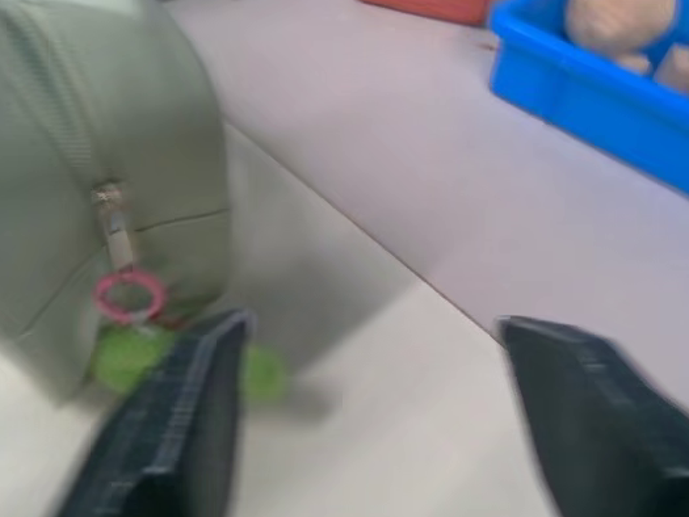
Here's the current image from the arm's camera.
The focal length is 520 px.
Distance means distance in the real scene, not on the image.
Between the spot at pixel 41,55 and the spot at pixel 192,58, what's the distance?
~4.2 cm
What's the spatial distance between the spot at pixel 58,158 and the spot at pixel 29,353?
Estimated: 7.6 cm.
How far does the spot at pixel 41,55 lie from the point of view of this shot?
13.1 cm from the camera.
